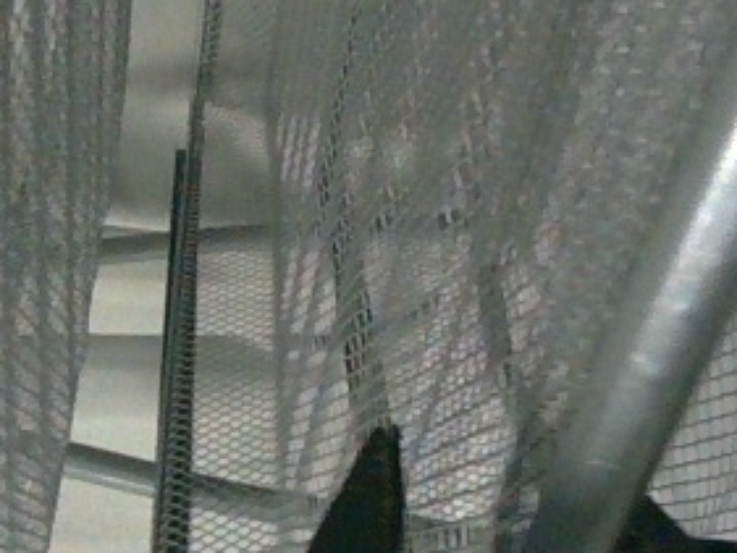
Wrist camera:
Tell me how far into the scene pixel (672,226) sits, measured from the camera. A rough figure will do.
About 7 cm.

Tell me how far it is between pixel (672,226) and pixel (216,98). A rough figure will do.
About 35 cm.

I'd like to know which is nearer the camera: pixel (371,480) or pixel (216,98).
Pixel (371,480).

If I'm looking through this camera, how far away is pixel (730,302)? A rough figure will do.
About 7 cm.

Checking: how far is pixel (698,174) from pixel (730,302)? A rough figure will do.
About 1 cm.

